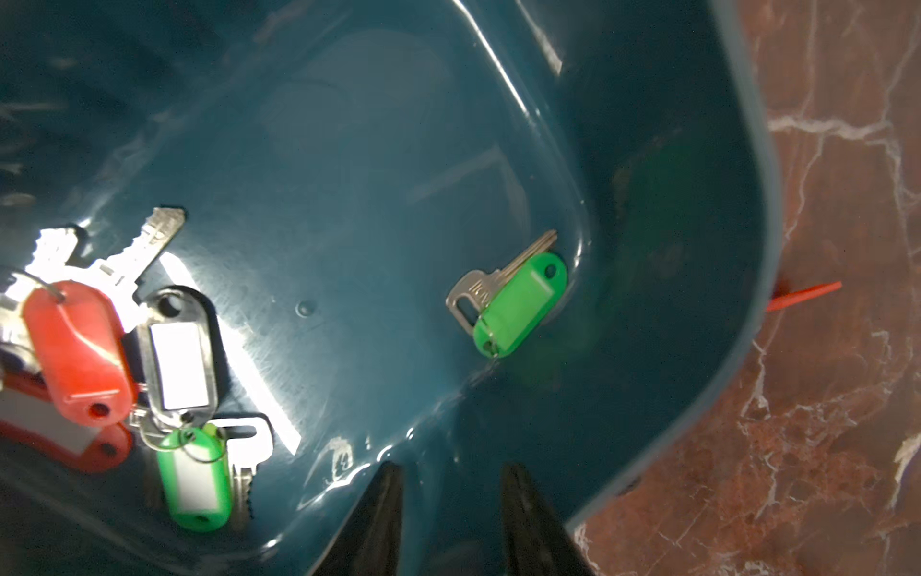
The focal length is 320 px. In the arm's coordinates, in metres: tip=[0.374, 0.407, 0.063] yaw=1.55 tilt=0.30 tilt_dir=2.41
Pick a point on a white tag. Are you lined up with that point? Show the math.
White tag: pixel (177, 341)
Spot straight below the gripper: (431, 391)
Error right in the image ≈ -0.091 m
Error up in the image ≈ 0.028 m
Image right, in the arm's axes = (cos(yaw), sin(yaw)) = (cos(1.55), sin(1.55)) = (0.021, 1.000)
Image up, in the arm's axes = (-sin(yaw), cos(yaw)) = (-1.000, 0.021)
Move = error right · image right + error up · image up = -0.091 · (0.021, 1.000) + 0.028 · (-1.000, 0.021) = (-0.030, -0.090) m
New position = tip + move = (0.374, 0.407) + (-0.030, -0.090) = (0.344, 0.317) m
Distance to move = √((-0.030)² + (-0.090)²) = 0.095 m
Lined up (within 0.02 m)? 0.095 ≥ 0.02, so no
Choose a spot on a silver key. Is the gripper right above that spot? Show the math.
Silver key: pixel (478, 286)
Spot straight below the gripper: (431, 391)
Error right in the image ≈ 0.019 m
Error up in the image ≈ 0.042 m
Image right, in the arm's axes = (cos(yaw), sin(yaw)) = (cos(1.55), sin(1.55)) = (0.021, 1.000)
Image up, in the arm's axes = (-sin(yaw), cos(yaw)) = (-1.000, 0.021)
Move = error right · image right + error up · image up = 0.019 · (0.021, 1.000) + 0.042 · (-1.000, 0.021) = (-0.042, 0.020) m
New position = tip + move = (0.374, 0.407) + (-0.042, 0.020) = (0.332, 0.427) m
Distance to move = √((-0.042)² + 0.020²) = 0.047 m
Lined up (within 0.02 m)? 0.047 ≥ 0.02, so no
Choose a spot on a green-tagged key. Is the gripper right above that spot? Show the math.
Green-tagged key: pixel (193, 466)
Spot straight below the gripper: (431, 391)
Error right in the image ≈ -0.094 m
Error up in the image ≈ -0.020 m
Image right, in the arm's axes = (cos(yaw), sin(yaw)) = (cos(1.55), sin(1.55)) = (0.021, 1.000)
Image up, in the arm's axes = (-sin(yaw), cos(yaw)) = (-1.000, 0.021)
Move = error right · image right + error up · image up = -0.094 · (0.021, 1.000) + (-0.020) · (-1.000, 0.021) = (0.018, -0.094) m
New position = tip + move = (0.374, 0.407) + (0.018, -0.094) = (0.392, 0.313) m
Distance to move = √(0.018² + (-0.094)²) = 0.096 m
Lined up (within 0.02 m)? 0.096 ≥ 0.02, so no
